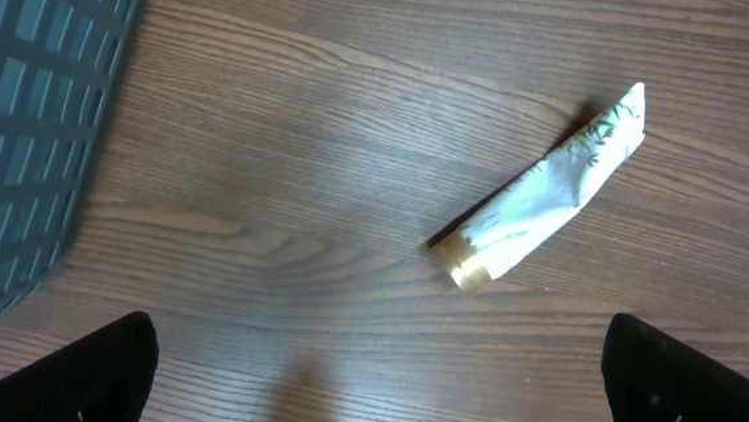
The real-world width of the white tube at <536, 204> is close to 5 cm.
Physically, the white tube at <536, 204> is about 19 cm in length.
Measured from the camera, the grey plastic basket at <49, 3> is 20 cm away.
